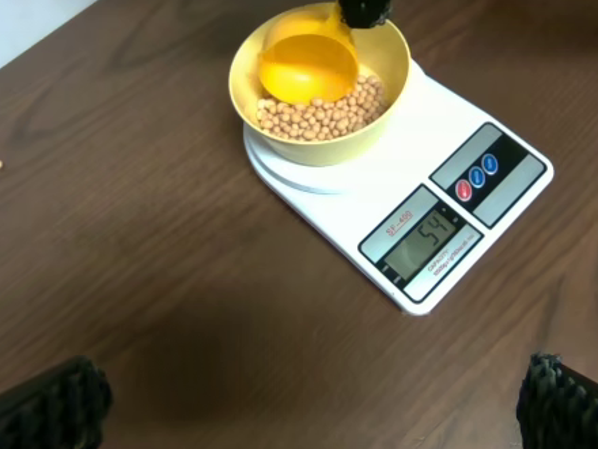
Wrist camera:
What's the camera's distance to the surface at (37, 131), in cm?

The camera is 41.6 centimeters from the surface at (37, 131).

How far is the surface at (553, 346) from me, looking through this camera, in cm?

The camera is 26.5 centimeters from the surface at (553, 346).

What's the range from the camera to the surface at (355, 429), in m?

Around 0.261 meters.

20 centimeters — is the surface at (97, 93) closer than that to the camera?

no

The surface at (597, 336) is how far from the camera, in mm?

I'd say 263 millimeters.

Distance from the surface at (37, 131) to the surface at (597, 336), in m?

About 0.478 meters.

